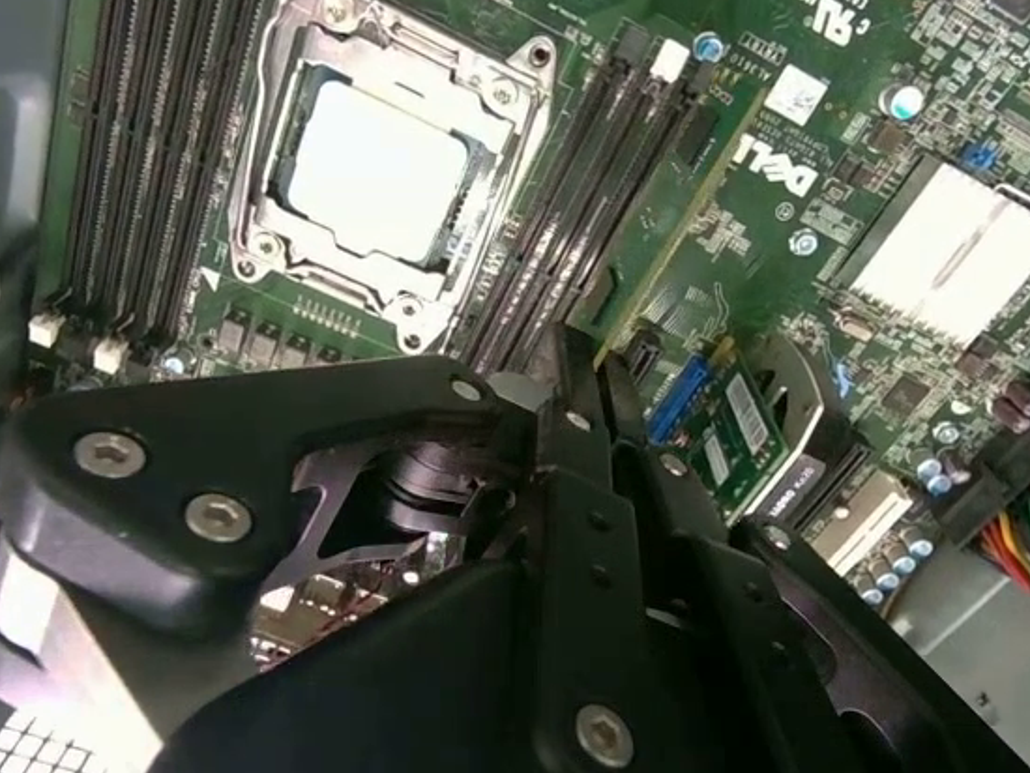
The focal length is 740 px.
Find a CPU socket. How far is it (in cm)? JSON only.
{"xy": [390, 163], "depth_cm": 20.7}
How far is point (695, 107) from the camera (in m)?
0.199
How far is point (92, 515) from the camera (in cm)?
6.5
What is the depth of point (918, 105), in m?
0.193
